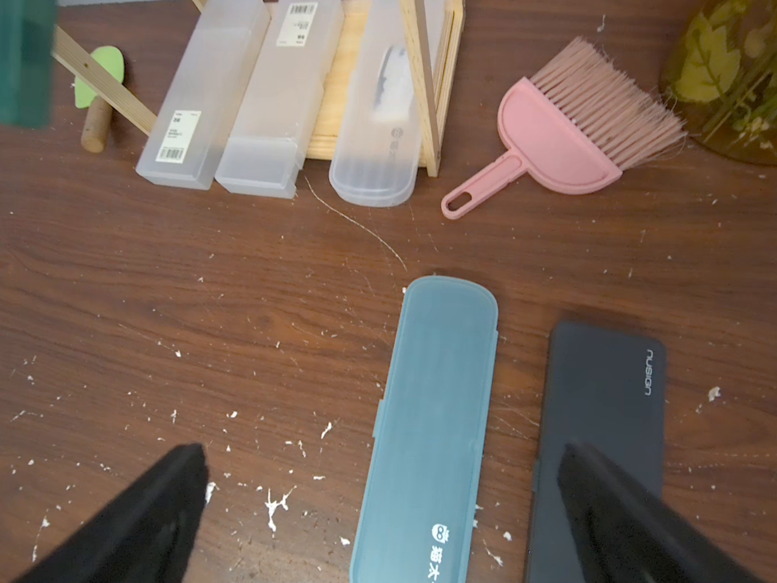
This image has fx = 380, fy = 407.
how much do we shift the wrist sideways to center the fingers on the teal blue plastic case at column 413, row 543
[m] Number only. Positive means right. 0.032
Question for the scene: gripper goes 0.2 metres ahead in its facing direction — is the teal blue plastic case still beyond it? No.
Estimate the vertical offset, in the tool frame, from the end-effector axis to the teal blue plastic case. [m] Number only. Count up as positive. -0.191
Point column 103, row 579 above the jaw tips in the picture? No.
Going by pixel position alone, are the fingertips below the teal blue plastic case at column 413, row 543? No.
